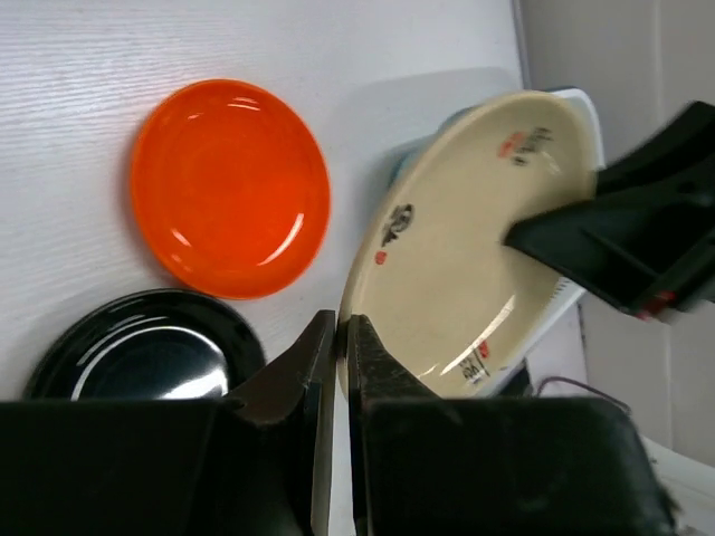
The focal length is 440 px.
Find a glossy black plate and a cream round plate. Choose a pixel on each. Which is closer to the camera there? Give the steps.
Glossy black plate: at (164, 343), depth ~ 28.0 cm
Cream round plate: at (453, 300), depth ~ 20.4 cm
Compare the depths: 20.4 < 28.0
Closer to the camera: cream round plate
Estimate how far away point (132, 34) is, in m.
0.265
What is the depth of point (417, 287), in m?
0.184
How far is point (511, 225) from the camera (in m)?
0.205
